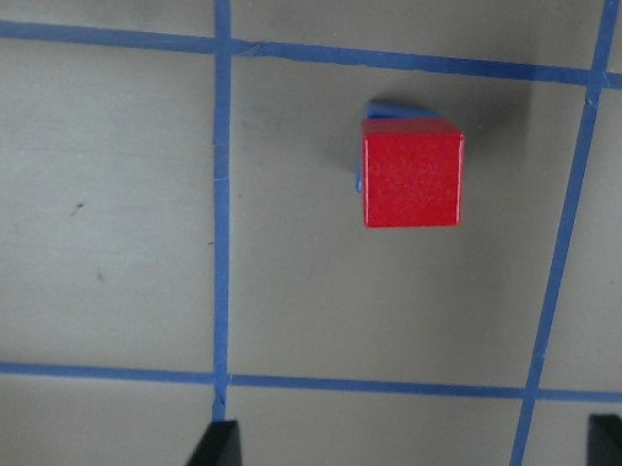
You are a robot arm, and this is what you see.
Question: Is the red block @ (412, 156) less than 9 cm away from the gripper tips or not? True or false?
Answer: false

